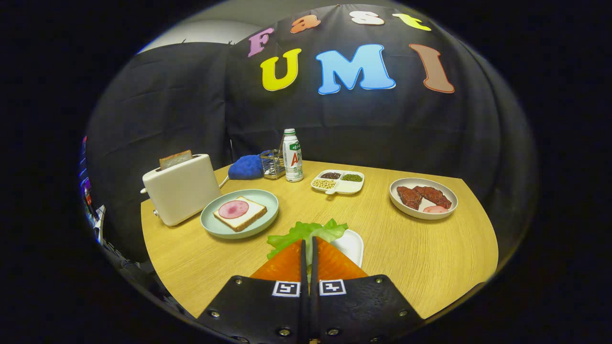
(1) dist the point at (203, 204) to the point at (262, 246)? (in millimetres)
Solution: Best guess: 233 millimetres.
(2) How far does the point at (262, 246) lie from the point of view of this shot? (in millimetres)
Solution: The camera is 246 millimetres from the point at (262, 246).
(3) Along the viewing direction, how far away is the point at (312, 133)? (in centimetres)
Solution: The camera is 69.5 centimetres from the point at (312, 133).
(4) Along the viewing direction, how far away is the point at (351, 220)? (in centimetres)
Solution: Its depth is about 31.3 centimetres.
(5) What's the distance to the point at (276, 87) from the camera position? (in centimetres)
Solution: Looks like 68.8 centimetres.
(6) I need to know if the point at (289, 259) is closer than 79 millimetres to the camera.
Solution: No
